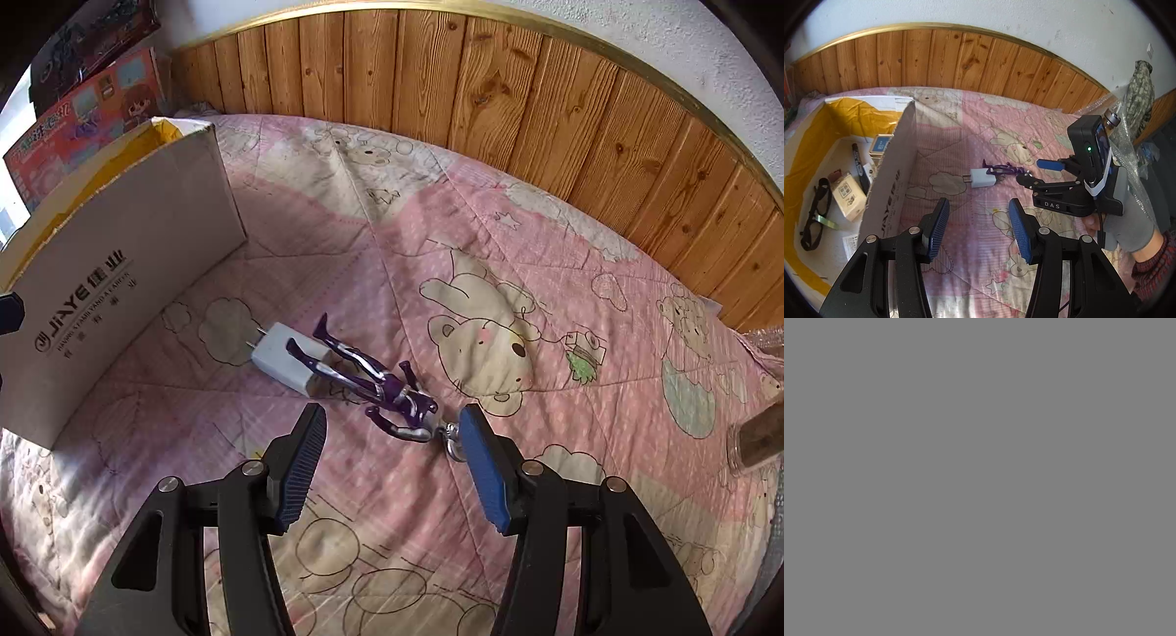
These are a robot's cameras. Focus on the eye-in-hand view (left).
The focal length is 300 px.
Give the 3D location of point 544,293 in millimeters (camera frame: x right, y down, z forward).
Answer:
(129, -33, 231)

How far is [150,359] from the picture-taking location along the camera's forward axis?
0.179 metres

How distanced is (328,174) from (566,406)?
328mm

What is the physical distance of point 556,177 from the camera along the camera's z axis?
1.004 ft

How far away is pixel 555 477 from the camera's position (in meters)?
0.068

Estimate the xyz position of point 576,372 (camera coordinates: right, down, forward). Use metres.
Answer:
(0.137, 0.031, 0.193)

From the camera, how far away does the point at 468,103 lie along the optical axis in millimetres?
292

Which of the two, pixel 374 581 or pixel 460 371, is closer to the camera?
pixel 374 581

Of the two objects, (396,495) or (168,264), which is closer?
(396,495)

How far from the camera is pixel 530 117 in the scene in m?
0.266

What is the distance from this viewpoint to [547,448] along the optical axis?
16.4 cm

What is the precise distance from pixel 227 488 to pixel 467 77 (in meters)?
0.429

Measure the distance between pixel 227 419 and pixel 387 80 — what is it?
1.449ft

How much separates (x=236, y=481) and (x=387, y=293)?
0.562 feet

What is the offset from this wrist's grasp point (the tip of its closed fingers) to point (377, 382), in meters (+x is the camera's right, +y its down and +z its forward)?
(-0.010, -0.008, 0.040)

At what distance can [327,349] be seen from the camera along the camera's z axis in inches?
6.83

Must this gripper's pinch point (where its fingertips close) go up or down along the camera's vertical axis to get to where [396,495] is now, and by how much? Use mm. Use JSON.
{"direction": "down", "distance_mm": 53}

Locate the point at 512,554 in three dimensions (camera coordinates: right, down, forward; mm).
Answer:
(69, 128, 128)

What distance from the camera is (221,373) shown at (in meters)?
0.179

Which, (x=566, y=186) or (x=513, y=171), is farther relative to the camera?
(x=513, y=171)

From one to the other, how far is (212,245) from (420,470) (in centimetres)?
23.2

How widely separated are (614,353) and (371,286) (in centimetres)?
21.0

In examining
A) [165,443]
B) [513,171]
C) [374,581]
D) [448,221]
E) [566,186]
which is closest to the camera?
[374,581]

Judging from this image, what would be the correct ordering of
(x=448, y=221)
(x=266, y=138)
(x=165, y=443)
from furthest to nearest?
(x=266, y=138), (x=448, y=221), (x=165, y=443)

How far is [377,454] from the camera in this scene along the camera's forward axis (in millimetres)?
160

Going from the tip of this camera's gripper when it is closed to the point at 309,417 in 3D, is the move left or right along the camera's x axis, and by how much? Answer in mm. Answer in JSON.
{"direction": "left", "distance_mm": 31}

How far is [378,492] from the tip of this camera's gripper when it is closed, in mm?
56
